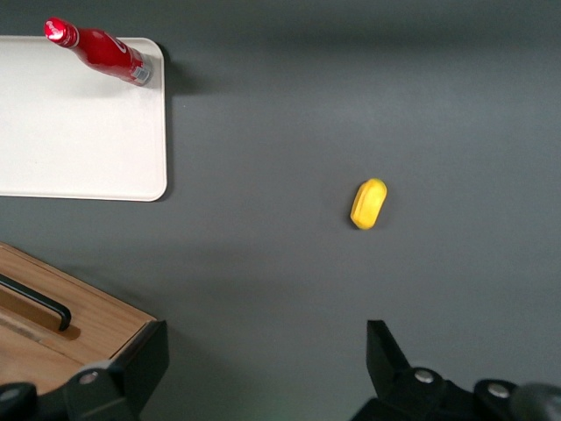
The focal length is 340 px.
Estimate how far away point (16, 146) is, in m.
0.59
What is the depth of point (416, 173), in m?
0.56
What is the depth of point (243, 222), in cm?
59.3
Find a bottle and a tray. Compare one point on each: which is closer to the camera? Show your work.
Bottle: at (100, 50), depth ≈ 42.6 cm
Tray: at (82, 132), depth ≈ 57.8 cm
Comparison: 42.6 < 57.8
Answer: bottle
